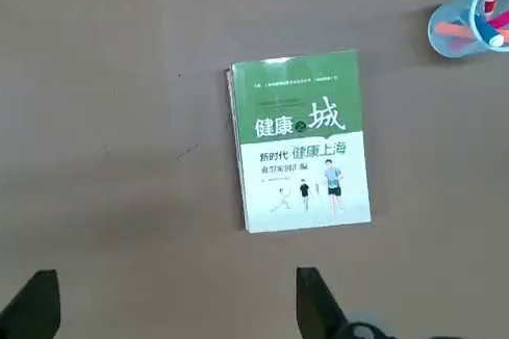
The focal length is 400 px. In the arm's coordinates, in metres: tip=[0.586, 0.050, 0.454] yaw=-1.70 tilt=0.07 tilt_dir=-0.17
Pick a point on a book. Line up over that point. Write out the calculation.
Book: pixel (296, 106)
Going straight down, the gripper lands at: (198, 153)
Error right in the picture ≈ 0.135 m
Error up in the picture ≈ 0.068 m
Picture right, in the arm's axes = (cos(yaw), sin(yaw)) = (cos(-1.70), sin(-1.70)) = (-0.129, -0.992)
Picture up, in the arm's axes = (-sin(yaw), cos(yaw)) = (0.992, -0.129)
Move = error right * picture right + error up * picture up = 0.135 * (-0.129, -0.992) + 0.068 * (0.992, -0.129) = (0.050, -0.143) m
New position = tip + move = (0.586, 0.050) + (0.050, -0.143) = (0.636, -0.093) m
Distance to move = sqrt(0.050^2 + (-0.143)^2) = 0.151 m
Lined up before moving (within 0.02 m)? 0.151 >= 0.02, so no
